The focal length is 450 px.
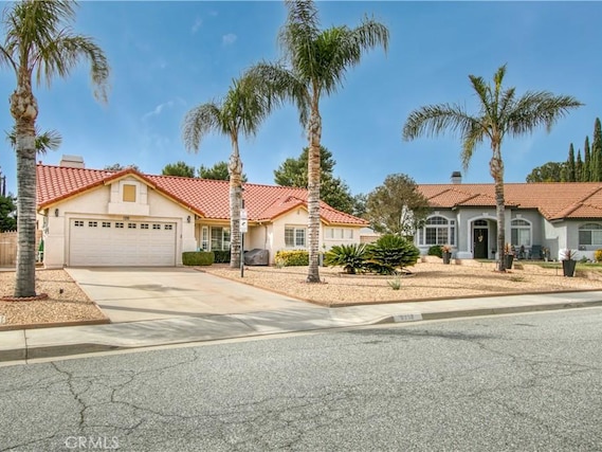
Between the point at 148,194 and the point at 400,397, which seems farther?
the point at 148,194

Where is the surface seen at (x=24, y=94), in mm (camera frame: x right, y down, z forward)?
(-6674, -3171, 10578)

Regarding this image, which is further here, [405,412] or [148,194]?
[148,194]

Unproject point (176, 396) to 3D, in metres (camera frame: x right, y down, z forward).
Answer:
(-1.37, 1.86, 4.84)

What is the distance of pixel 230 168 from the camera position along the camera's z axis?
2245 centimetres

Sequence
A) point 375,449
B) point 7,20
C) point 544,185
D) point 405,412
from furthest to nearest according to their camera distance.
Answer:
point 544,185 → point 7,20 → point 405,412 → point 375,449

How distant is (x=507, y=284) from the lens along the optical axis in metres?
16.2

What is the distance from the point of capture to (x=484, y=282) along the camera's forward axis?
1684 centimetres

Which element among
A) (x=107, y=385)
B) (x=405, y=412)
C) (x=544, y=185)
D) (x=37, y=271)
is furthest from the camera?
(x=544, y=185)

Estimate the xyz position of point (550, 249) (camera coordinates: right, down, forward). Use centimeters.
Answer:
(1740, 162, 3165)

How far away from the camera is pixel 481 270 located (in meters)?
22.3

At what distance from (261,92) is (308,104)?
5.68ft

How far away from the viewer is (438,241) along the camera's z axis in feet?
108

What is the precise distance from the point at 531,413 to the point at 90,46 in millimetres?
12515

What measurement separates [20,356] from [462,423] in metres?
6.04

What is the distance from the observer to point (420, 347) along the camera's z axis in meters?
7.15

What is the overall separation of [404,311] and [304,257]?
15320 millimetres

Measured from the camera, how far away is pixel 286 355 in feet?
21.7

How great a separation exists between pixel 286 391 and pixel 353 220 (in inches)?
994

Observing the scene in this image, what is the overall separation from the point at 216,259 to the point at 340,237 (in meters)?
8.13

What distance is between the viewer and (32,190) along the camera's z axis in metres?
10.8

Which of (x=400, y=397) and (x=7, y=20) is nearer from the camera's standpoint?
(x=400, y=397)

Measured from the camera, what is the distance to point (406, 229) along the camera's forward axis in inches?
1133
